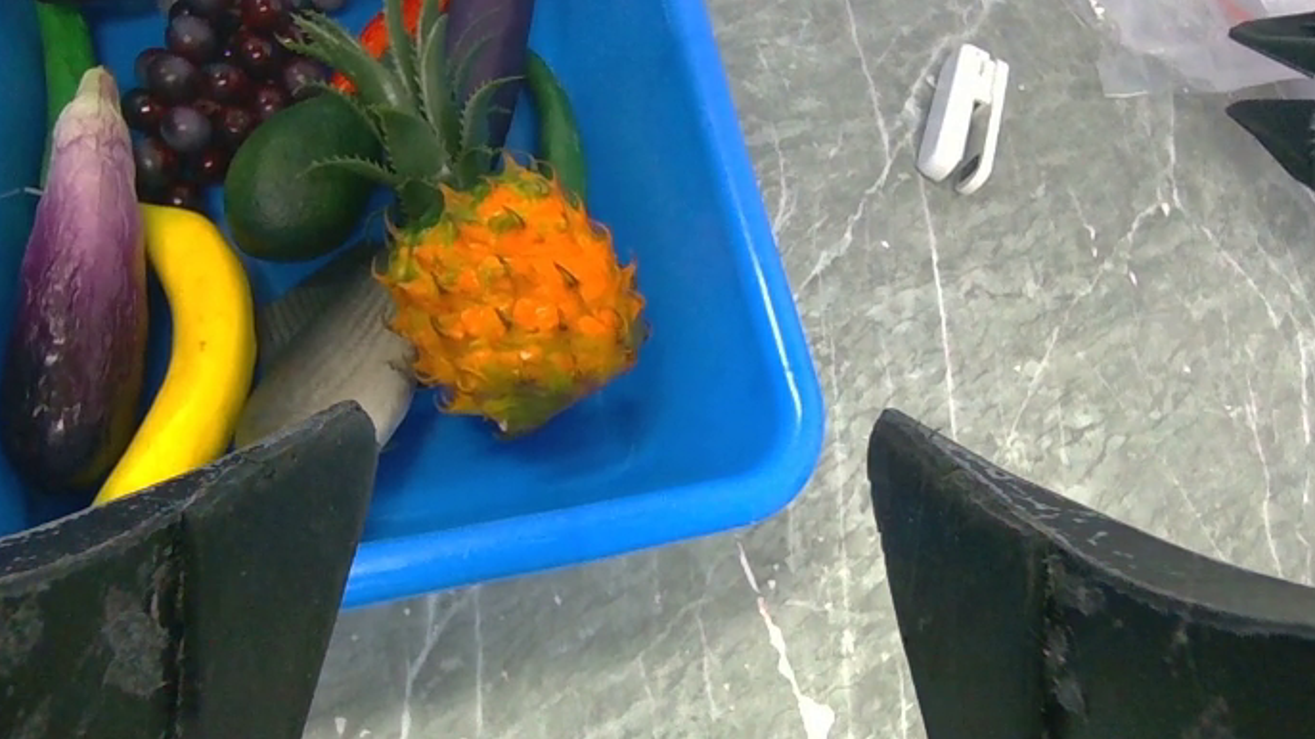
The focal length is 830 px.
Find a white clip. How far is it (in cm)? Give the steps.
Position in the image: (971, 87)
Opposite edges: (931, 110), (998, 127)
Size in pixels = sqrt((998 - 931)^2 + (127 - 110)^2) = 69 px
True size: about 4.4 cm
Depth = focal length * true size / size in pixels = 830 * 4.4 / 69 = 52.9 cm
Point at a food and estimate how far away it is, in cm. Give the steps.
Position in the image: (75, 351)
Opposite edges: (51, 488), (118, 111)
Size in pixels = sqrt((118 - 51)^2 + (488 - 111)^2) = 383 px
True size: about 15.1 cm
Depth = focal length * true size / size in pixels = 830 * 15.1 / 383 = 32.7 cm
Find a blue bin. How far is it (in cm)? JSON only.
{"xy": [678, 456], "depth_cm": 37.0}
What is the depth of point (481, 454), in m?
0.38
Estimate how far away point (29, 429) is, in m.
0.29
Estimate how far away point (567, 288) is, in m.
0.32
